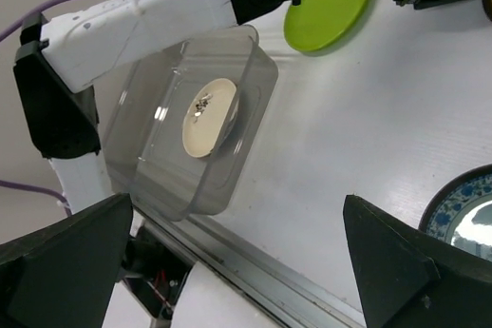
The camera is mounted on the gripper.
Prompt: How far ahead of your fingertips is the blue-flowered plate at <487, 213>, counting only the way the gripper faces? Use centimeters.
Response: 9.1 centimeters

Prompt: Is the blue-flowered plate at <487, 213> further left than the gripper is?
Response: Nope

